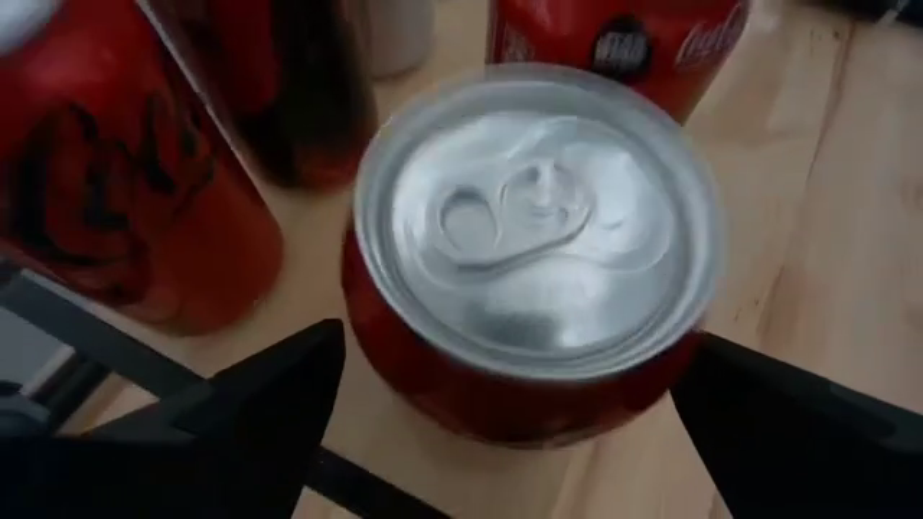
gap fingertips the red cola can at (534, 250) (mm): 37
